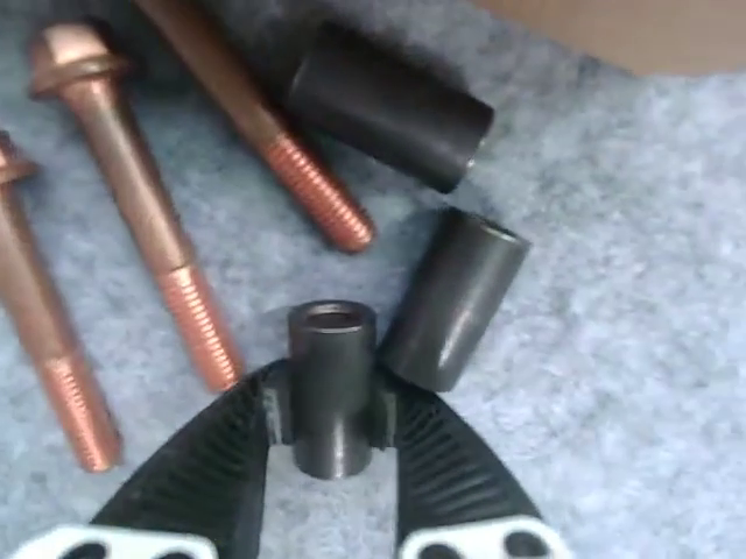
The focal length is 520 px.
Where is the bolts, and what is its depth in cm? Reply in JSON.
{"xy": [122, 198], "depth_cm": 10.3}
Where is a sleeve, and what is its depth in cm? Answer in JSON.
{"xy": [332, 351], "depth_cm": 10.2}
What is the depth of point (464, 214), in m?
0.100
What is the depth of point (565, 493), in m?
0.126
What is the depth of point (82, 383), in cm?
11.7
